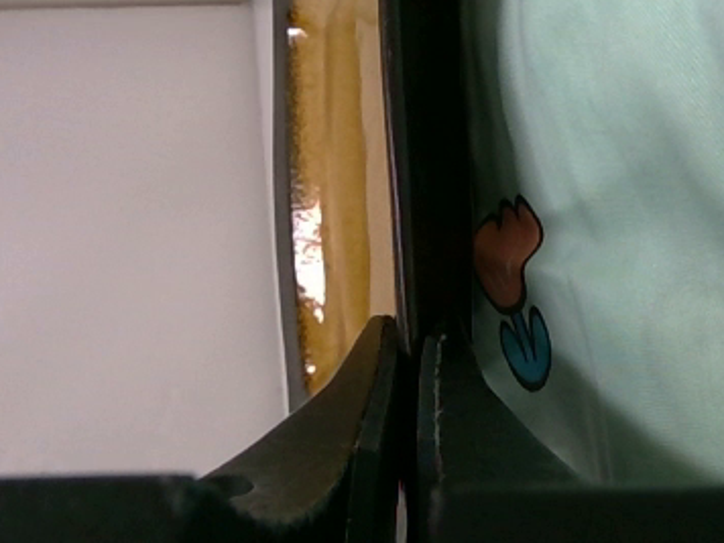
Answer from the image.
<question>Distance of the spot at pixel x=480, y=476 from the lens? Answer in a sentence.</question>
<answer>The spot at pixel x=480, y=476 sits about 77 mm away.</answer>
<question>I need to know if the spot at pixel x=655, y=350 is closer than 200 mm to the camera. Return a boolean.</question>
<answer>true</answer>
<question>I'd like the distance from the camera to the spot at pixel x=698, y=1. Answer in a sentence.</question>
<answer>It's 83 mm away.</answer>
